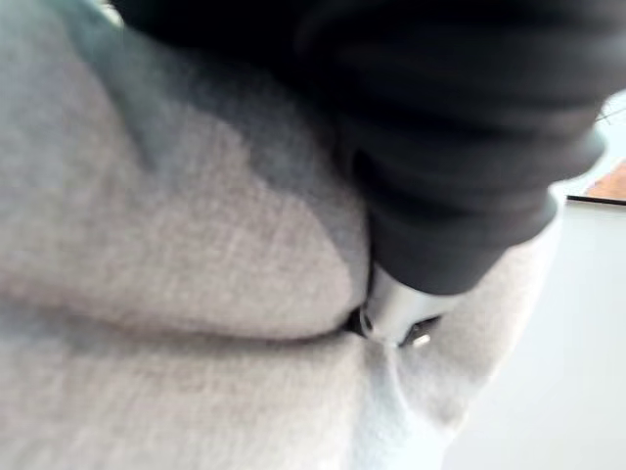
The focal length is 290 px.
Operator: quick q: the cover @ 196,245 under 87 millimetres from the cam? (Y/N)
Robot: Y
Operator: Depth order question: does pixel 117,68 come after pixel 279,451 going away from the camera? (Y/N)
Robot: N
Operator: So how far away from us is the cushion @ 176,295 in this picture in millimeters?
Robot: 64 millimetres
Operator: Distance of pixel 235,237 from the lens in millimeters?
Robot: 66 millimetres
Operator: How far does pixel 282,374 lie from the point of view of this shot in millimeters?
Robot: 79 millimetres
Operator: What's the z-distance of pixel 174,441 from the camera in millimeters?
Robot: 67 millimetres
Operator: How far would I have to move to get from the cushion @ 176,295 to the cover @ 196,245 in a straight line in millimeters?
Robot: 12 millimetres
